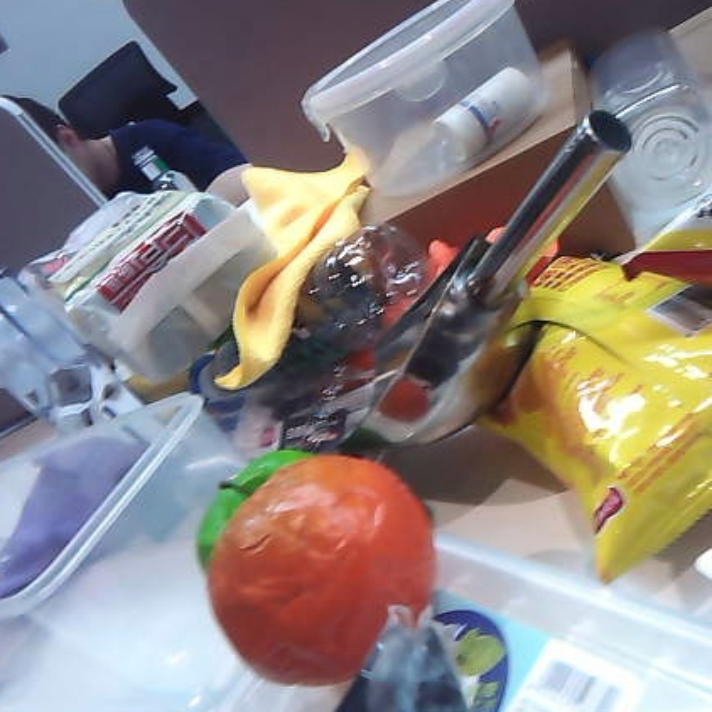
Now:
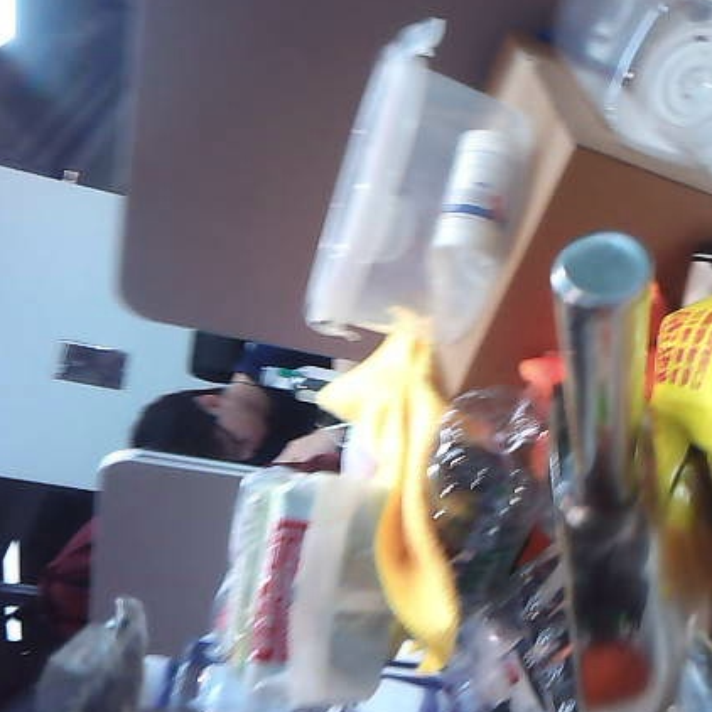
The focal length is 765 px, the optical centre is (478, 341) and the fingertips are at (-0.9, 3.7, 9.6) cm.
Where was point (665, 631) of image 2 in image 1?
[447, 399]
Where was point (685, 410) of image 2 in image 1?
[545, 300]
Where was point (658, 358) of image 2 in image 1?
[543, 274]
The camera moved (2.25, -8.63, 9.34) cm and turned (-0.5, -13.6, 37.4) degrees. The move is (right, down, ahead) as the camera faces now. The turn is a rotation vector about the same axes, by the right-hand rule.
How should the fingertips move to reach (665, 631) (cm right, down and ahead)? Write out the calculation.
In image 1: (447, 399)
Lens distortion: small
Without the rotation = (447, 399) rotated by (0.5, 13.6, -37.4) degrees = (659, 343)
Shift in y = 343 - 631 = -288 px
Pixels from centre = 343 - 341 = 2 px
Depth = (focal length * move down - pixels from centre * move ahead) / shift = (765 * (-8.63) - 2 * 9.34) / (-288) = (-6601.95 - 18.68) / (-288) = -6620.63 / (-288) = 23.0 cm
Right of the camera = (x - centre x) * depth / focal length = (665 - 478) * 23.0 / 765 = 5.6 cm
Down from the camera = (y - centre y) * depth / focal length = (631 - 341) * 23.0 / 765 = 8.7 cm
From the fingertips = (right, down, depth) - fingertips = (5.6, 8.7, 23.0) - (-0.9, 3.7, 9.6) = (6.5, 5.0, 13.4) cm
Between the fingers? no
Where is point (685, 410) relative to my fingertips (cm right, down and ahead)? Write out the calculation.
In image 1: (545, 300)
Lens distortion: small
Without the rotation = (545, 300) rotated by (0.5, 13.6, -37.4) degrees = (679, 199)
Shift in y = 199 - 410 = -211 px
Pixels from centre = 199 - 341 = -142 px
Depth = (focal length * move down - pixels from centre * move ahead) / shift = (765 * (-8.63) - (-142) * 9.34) / (-211) = (-6601.95 - (-1326.28)) / (-211) = -5275.67 / (-211) = 25.0 cm
Right of the camera = (x - centre x) * depth / focal length = (685 - 478) * 25.0 / 765 = 6.8 cm
Down from the camera = (y - centre y) * depth / focal length = (410 - 341) * 25.0 / 765 = 2.3 cm
From the fingertips = (right, down, depth) - fingertips = (6.8, 2.3, 25.0) - (-0.9, 3.7, 9.6) = (7.7, -1.4, 15.4) cm
Between the fingers? no
